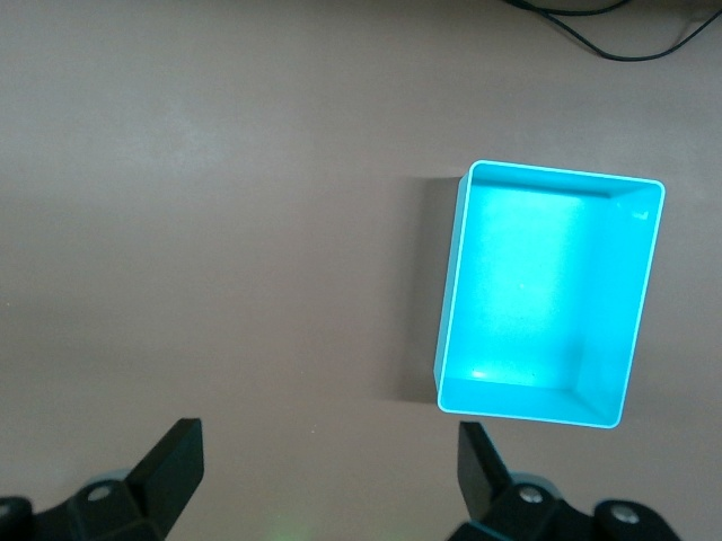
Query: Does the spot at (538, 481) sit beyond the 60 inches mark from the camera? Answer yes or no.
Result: no
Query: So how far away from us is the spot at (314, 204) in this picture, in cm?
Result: 63.1
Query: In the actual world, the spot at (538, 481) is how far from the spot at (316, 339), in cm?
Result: 41.7
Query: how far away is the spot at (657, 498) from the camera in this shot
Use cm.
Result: 68.7
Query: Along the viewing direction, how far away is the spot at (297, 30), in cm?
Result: 60.0
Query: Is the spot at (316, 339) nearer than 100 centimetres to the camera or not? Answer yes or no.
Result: yes
